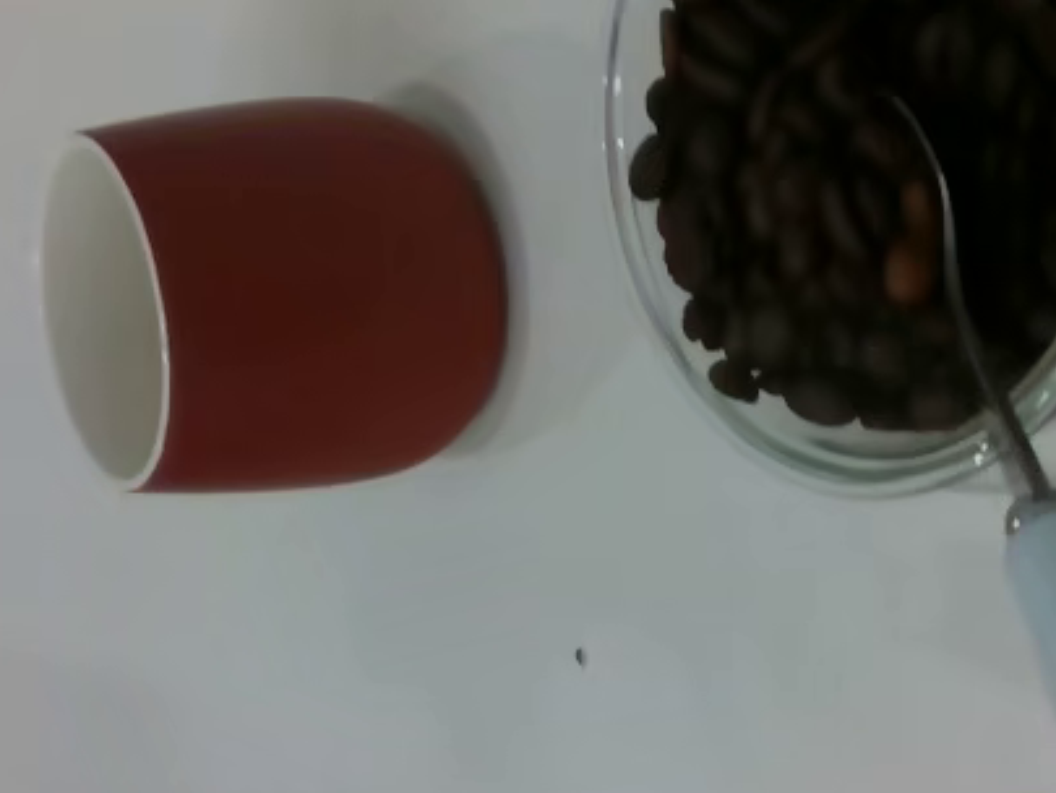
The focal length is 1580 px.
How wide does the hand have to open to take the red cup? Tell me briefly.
11.2 centimeters, roughly.
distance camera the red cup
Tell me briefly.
Approximately 34.1 centimeters.
